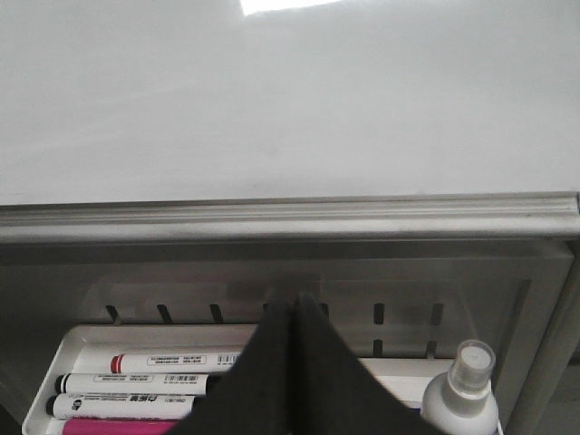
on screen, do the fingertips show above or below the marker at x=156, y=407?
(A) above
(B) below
(A) above

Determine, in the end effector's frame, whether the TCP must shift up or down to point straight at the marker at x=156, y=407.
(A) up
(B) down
(B) down

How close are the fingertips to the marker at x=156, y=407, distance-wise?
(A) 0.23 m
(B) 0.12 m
(A) 0.23 m

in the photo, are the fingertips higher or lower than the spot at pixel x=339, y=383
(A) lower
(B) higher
(B) higher

